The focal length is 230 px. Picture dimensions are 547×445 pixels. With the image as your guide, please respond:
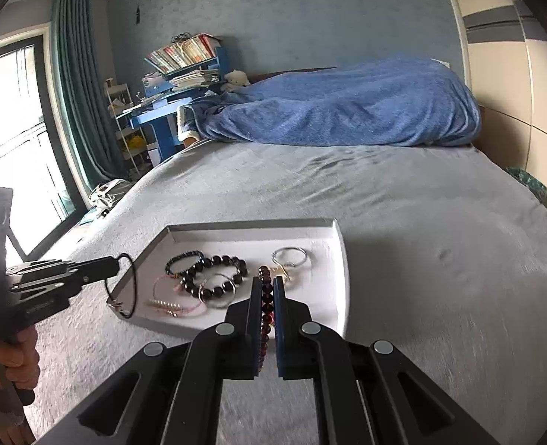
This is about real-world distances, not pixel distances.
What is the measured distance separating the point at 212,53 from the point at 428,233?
1.760 meters

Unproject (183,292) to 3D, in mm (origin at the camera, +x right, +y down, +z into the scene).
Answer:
(-124, 96, 291)

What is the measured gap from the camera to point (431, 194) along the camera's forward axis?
0.422 meters

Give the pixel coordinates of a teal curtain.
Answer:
[78, 96]

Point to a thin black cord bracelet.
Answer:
(134, 279)

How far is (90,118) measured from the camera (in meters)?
1.344

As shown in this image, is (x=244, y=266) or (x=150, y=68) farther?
(x=150, y=68)

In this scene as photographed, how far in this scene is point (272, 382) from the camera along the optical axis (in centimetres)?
17.7

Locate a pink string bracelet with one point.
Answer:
(173, 295)

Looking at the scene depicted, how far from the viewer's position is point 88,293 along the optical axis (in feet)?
0.992

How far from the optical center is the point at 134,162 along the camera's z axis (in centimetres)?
191.5

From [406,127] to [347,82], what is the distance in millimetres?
395

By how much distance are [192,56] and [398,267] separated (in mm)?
1866

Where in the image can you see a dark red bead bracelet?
(267,301)

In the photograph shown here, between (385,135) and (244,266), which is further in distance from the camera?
(385,135)

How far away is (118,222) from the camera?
0.504 m

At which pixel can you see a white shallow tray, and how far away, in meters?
(327,282), 0.272 meters

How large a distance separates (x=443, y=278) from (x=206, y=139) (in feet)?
3.456

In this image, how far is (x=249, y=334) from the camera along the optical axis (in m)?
0.076

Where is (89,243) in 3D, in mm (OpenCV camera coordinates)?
(-458, 48, 434)

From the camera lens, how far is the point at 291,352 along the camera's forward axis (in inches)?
2.72

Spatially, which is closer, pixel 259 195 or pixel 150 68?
pixel 259 195
